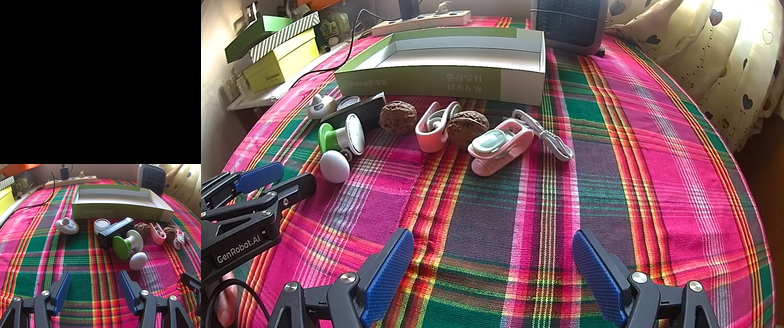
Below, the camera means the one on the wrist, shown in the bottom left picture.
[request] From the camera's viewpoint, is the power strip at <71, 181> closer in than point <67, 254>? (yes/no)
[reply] No
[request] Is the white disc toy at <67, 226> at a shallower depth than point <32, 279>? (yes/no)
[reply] No
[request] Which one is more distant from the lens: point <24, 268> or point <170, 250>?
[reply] point <170, 250>
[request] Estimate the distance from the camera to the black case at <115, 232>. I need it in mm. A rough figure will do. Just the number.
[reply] 142
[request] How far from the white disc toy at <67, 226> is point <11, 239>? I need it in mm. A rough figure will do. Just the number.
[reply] 142
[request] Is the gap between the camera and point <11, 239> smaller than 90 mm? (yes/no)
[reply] No
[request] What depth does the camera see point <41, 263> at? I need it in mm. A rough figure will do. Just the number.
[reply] 130
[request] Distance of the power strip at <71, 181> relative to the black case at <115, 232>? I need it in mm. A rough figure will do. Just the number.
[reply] 406
